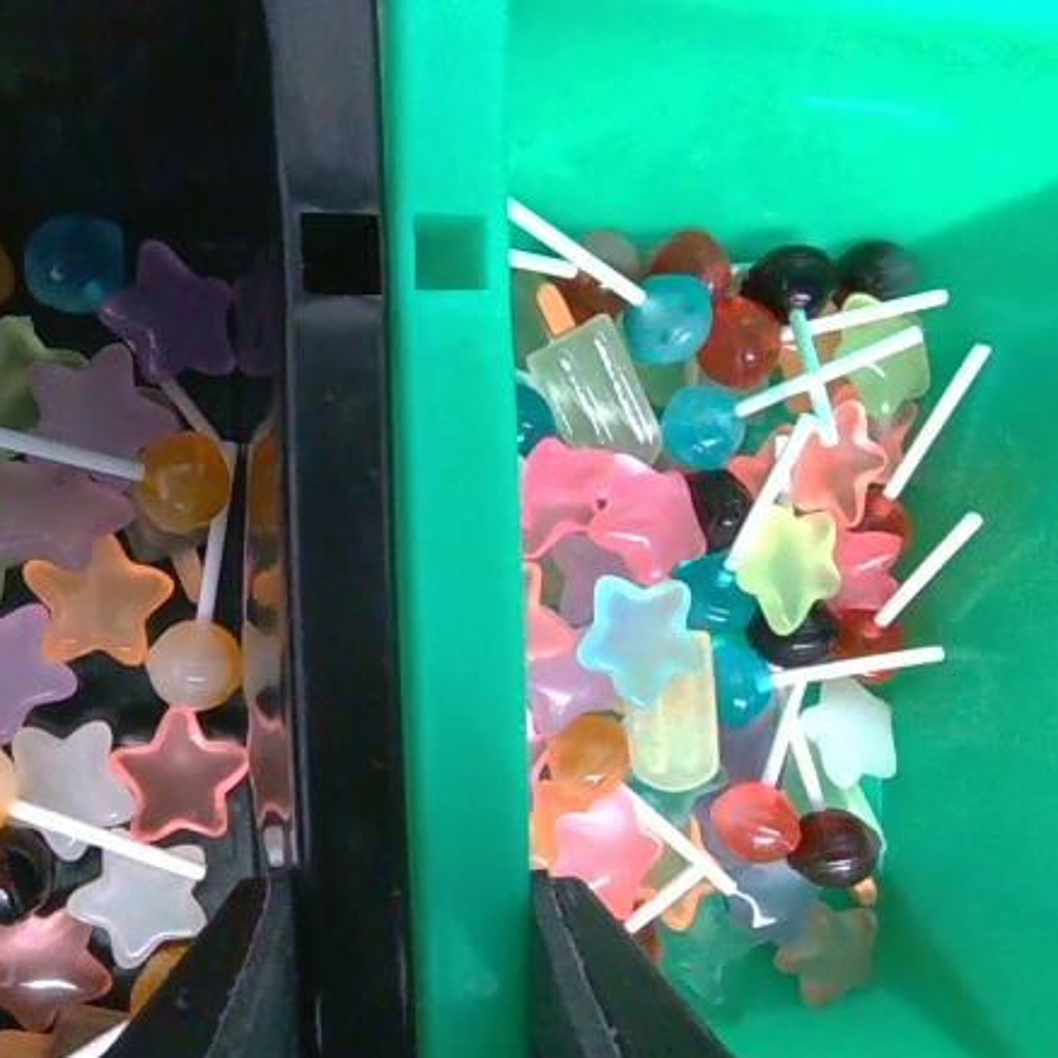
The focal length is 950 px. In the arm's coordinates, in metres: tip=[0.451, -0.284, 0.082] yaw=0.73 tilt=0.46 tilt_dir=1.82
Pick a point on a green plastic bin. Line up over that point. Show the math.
Green plastic bin: at (1054, 1020)
Going straight down, the gripper lands at: (416, 932)
Gap right in the image: about 0.118 m
Gap up in the image: about -0.040 m
Image right, in the arm's axes = (cos(yaw), sin(yaw)) = (cos(0.73), sin(0.73)) = (0.745, 0.667)
Image up, in the arm's axes = (-sin(yaw), cos(yaw)) = (-0.667, 0.745)
Move = gap right * image right + gap up * image up = 0.118 * (0.745, 0.667) + (-0.040) * (-0.667, 0.745) = (0.115, 0.049) m
New position = tip + move = (0.451, -0.284) + (0.115, 0.049) = (0.566, -0.235) m
Distance to move = sqrt(0.115^2 + 0.049^2) = 0.125 m
Already lined up (within 0.02 m)? 0.125 >= 0.02, so no
